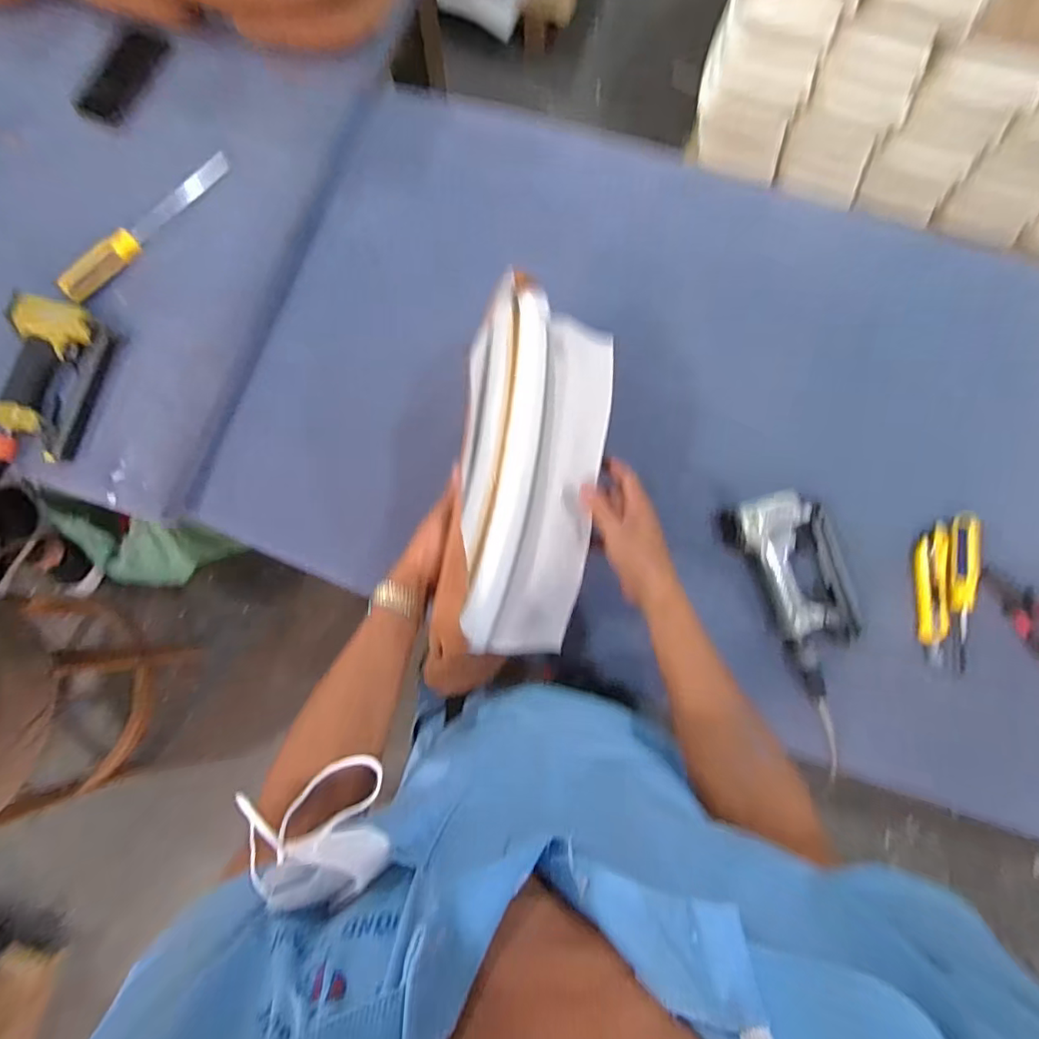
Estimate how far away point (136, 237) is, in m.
0.73
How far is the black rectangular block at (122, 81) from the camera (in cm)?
79.3
